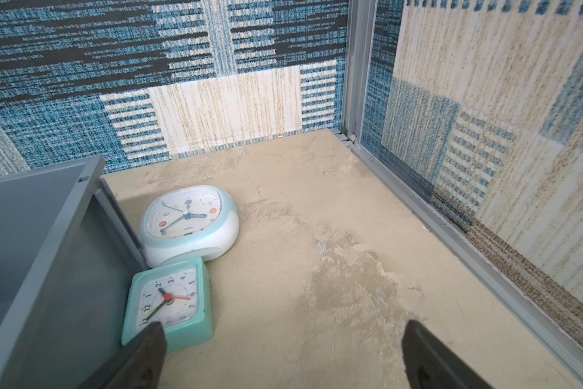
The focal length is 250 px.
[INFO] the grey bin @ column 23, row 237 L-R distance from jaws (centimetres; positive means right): -23
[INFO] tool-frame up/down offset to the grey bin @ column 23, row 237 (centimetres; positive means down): 4
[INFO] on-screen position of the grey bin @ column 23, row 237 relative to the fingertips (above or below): above
